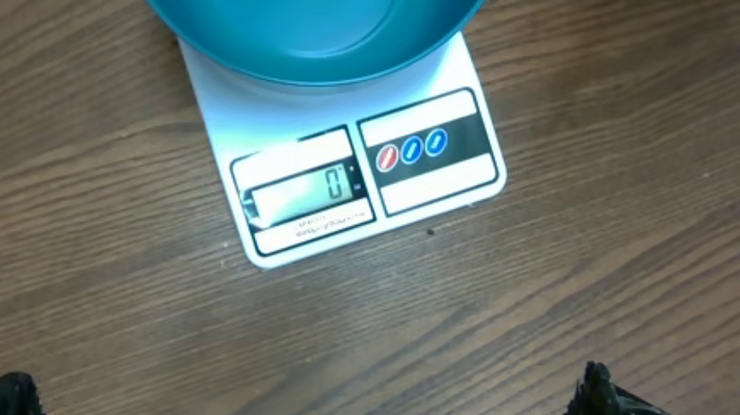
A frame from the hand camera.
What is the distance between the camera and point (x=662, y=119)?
0.348 metres
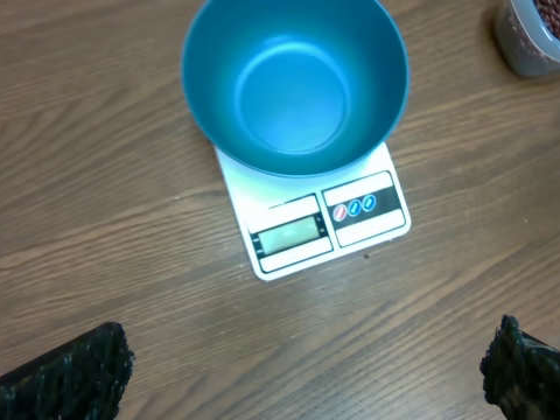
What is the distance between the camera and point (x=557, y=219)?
0.360 metres
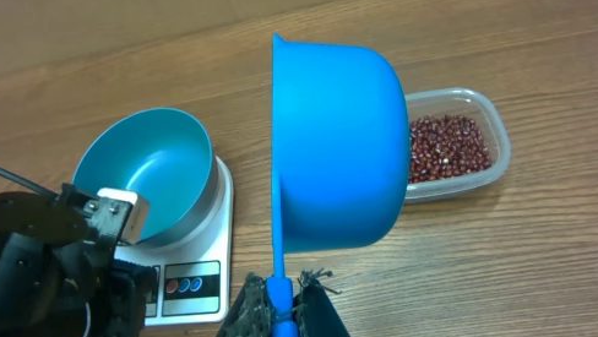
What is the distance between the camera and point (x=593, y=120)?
0.459 metres
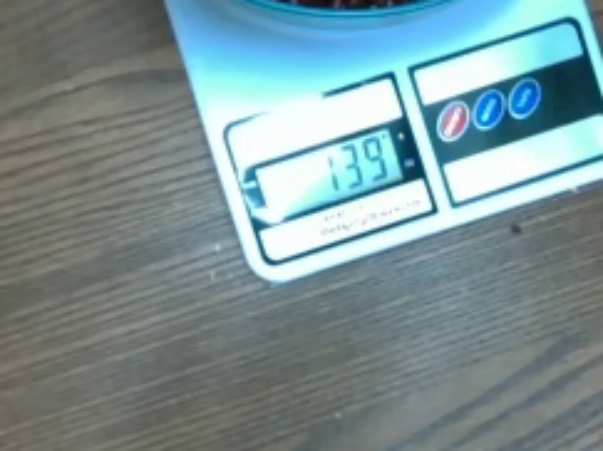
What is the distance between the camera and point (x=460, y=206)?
0.302 metres
